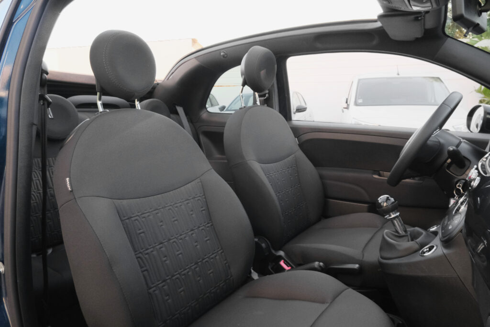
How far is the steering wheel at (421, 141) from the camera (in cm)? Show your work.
Edges: (456, 91), (388, 183)
Actual span ≈ 39.5 cm
Apparent span = sqrt((456 - 388)^2 + (183 - 91)^2) = 114 px
Focal length ≈ 310 px
Depth = focal length * actual span / apparent span = 310 * 39.5 / 114 = 107.4 cm
